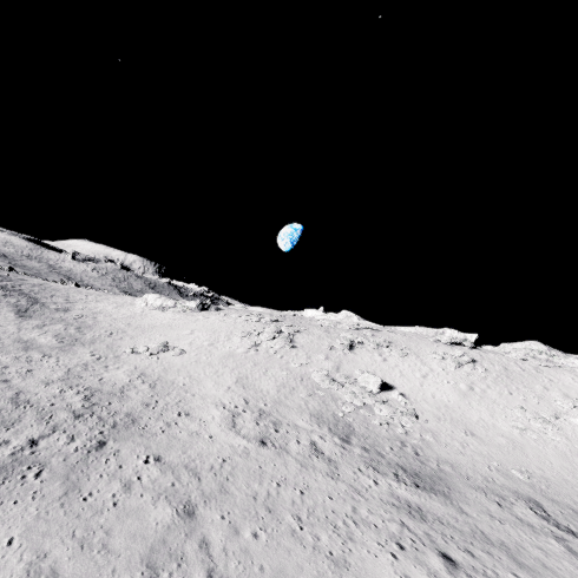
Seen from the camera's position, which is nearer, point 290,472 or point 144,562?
point 144,562

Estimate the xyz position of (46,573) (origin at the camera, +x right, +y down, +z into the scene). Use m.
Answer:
(-6.87, 8.17, 10.65)

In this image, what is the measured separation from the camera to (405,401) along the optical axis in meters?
32.3

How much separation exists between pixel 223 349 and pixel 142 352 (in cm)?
795

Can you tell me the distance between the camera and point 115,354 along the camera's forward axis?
118ft

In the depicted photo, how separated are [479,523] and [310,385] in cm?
1787

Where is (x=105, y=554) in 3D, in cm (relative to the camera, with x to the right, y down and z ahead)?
(-568, 835, 1159)

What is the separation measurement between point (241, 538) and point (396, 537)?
641 cm

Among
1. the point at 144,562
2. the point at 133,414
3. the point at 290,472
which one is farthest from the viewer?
the point at 133,414

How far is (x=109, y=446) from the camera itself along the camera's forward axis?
18.2 metres

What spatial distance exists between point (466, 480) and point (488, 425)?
1037 cm

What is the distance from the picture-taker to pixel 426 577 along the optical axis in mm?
12625

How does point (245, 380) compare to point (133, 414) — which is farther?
point (245, 380)

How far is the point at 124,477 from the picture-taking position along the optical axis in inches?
627

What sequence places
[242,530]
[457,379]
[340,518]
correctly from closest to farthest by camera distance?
[242,530], [340,518], [457,379]

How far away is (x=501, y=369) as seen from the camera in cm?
4102

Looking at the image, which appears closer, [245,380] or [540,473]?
[540,473]

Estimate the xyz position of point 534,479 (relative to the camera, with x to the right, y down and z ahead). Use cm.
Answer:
(1635, 1276, 2365)

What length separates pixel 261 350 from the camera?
4006 centimetres

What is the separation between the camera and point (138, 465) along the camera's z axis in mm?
17020

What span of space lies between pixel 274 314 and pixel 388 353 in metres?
23.3

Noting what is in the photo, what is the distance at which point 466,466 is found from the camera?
78.8 ft

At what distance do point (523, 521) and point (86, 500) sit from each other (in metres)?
20.3
